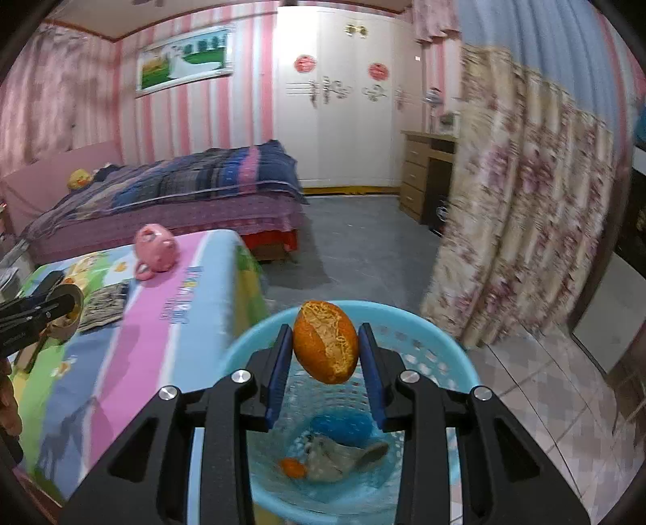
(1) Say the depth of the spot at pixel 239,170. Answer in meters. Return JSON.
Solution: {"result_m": 1.060}
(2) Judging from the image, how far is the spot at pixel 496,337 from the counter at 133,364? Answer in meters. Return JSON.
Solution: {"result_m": 1.042}
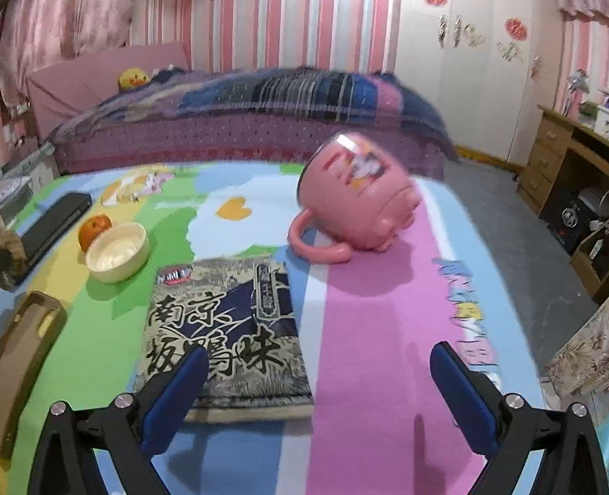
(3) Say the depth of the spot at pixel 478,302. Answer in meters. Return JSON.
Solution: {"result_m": 0.167}
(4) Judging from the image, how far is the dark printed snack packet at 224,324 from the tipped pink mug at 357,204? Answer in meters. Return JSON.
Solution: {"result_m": 0.111}
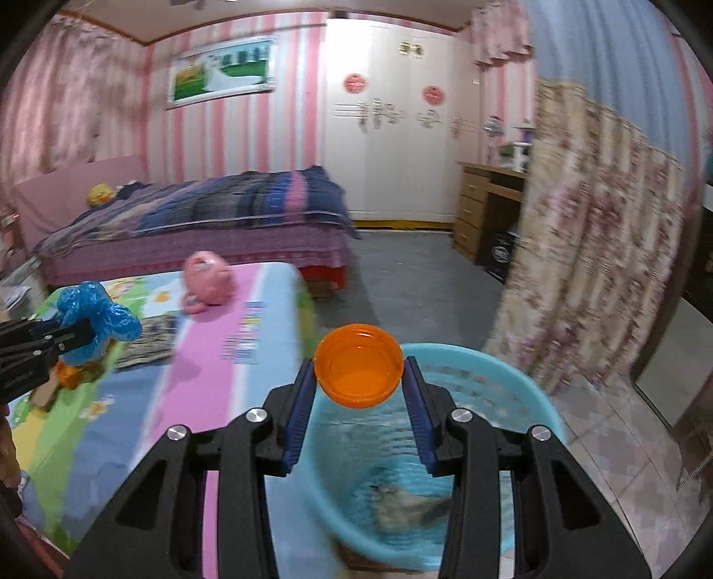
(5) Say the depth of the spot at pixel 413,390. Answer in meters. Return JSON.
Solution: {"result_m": 0.094}
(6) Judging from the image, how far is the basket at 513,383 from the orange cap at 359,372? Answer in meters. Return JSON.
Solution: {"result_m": 0.243}
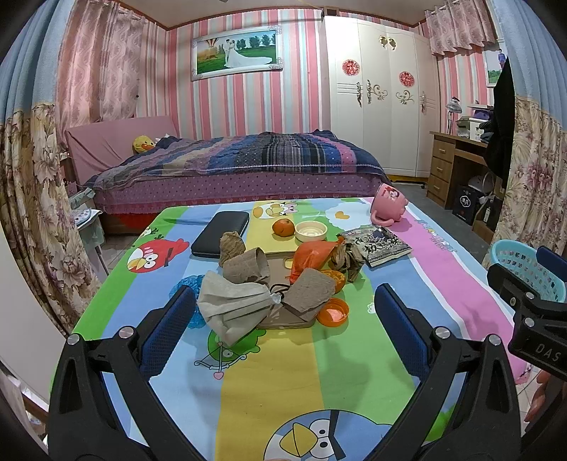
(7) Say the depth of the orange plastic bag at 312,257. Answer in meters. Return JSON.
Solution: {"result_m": 0.295}
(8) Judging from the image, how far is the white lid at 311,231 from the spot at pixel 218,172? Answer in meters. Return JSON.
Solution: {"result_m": 0.913}
